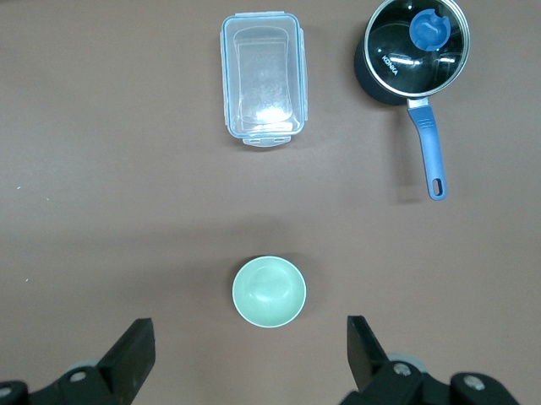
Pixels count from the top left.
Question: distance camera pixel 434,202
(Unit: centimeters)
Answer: Its depth is about 62.7cm.

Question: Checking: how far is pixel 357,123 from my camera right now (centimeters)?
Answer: The camera is 61.4cm from pixel 357,123.

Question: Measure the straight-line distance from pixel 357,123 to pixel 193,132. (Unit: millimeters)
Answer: Around 309mm.

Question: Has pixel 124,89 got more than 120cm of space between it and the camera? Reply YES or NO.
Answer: NO

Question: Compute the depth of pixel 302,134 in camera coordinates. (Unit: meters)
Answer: Maybe 0.616m.

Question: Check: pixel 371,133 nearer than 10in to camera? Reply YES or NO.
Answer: NO

